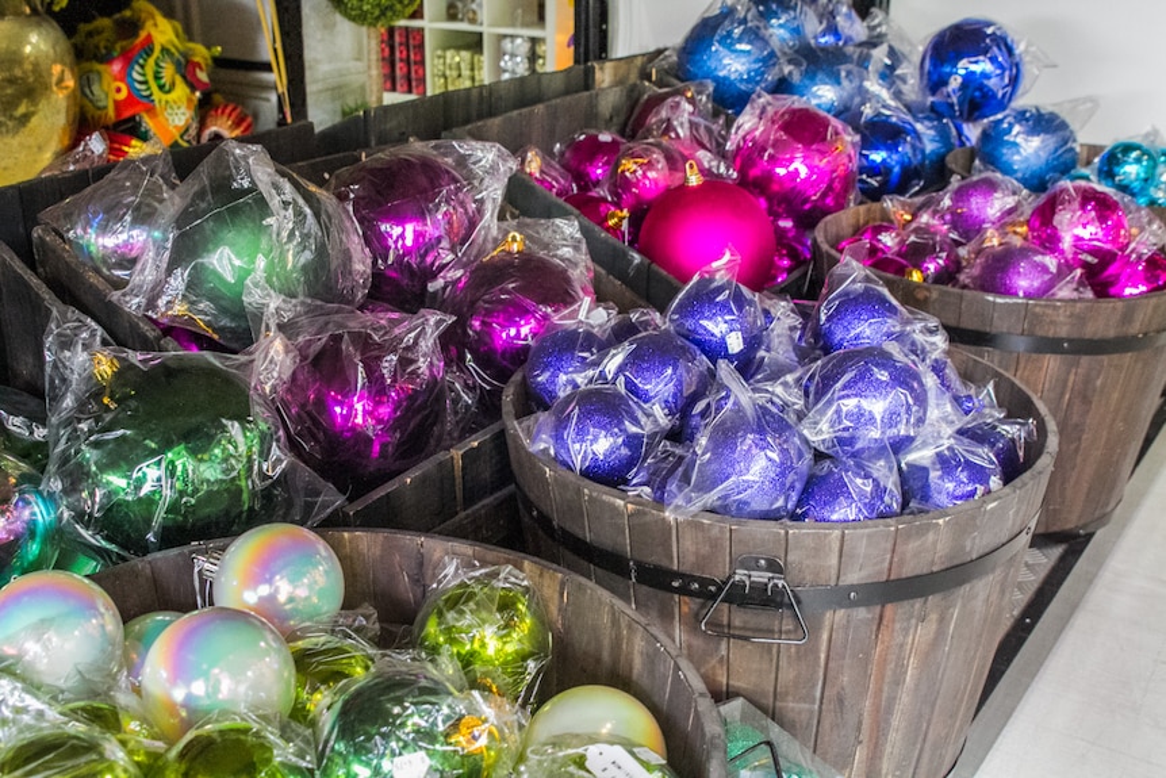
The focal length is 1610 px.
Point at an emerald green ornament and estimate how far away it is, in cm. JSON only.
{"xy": [488, 629], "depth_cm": 127.4}
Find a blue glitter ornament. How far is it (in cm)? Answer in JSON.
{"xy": [595, 433], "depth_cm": 149.4}
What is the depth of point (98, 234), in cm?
167.9
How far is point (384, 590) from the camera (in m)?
1.386
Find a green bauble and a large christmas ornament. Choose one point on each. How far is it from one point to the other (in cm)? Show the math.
Green bauble: pixel (164, 452), depth ≈ 137.3 cm
Large christmas ornament: pixel (407, 218), depth ≈ 176.7 cm
Offset across the image ≈ 29.3 cm
Depth offset = 176.7 - 137.3 = 39.4 cm
Straight-line distance = √(offset across the image² + depth offset²) = √(29.3² + 39.4²) = 49.1 cm
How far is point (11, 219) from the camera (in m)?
1.788
